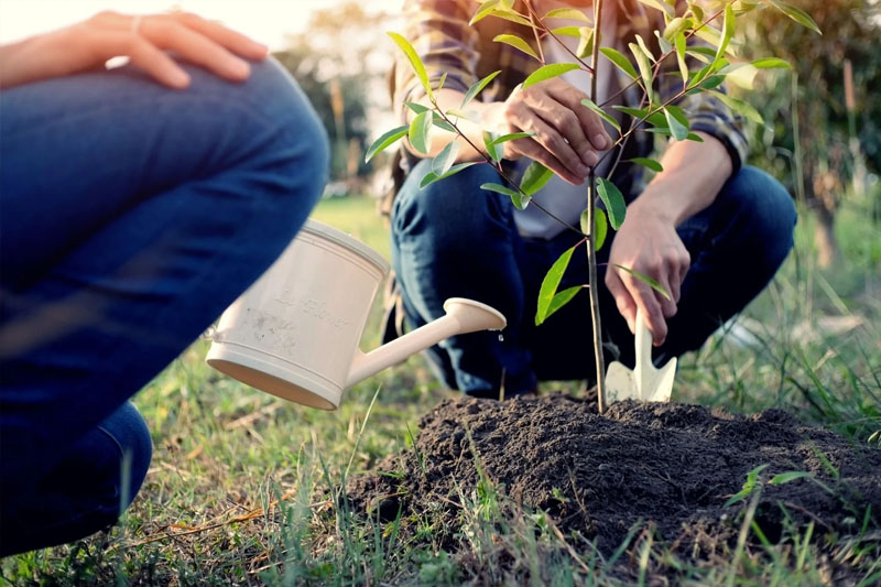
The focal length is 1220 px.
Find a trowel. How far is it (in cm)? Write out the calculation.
Location: (641, 372)
Edges: (633, 399), (641, 310)
Size in the image = sqrt((641 - 633)**2 + (399 - 310)**2) = 89 px
Actual size ~ 11.1 cm
Distance from the camera = focal length * actual size / size in the image = 1220 * 11.1 / 89 = 152.2 cm
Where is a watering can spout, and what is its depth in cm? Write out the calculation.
Location: (427, 336)
Edges: (346, 380), (493, 308)
Size in the image = sqrt((493 - 346)**2 + (380 - 308)**2) = 164 px
Actual size ~ 19.5 cm
Distance from the camera = focal length * actual size / size in the image = 1220 * 19.5 / 164 = 145.1 cm
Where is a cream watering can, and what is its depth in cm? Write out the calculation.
Location: (323, 321)
Edges: (213, 338), (495, 310)
Size in the image = sqrt((495 - 213)**2 + (338 - 310)**2) = 283 px
Actual size ~ 32.9 cm
Distance from the camera = focal length * actual size / size in the image = 1220 * 32.9 / 283 = 141.8 cm
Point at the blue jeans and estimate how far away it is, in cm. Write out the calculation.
Location: (514, 273)
Edges: (402, 290), (785, 257)
Size in the image = sqrt((785 - 402)**2 + (290 - 257)**2) = 384 px
Actual size ~ 54.6 cm
Distance from the camera = focal length * actual size / size in the image = 1220 * 54.6 / 384 = 173.5 cm
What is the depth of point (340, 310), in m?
1.431
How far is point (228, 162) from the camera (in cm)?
113.9
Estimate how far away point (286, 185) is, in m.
1.162
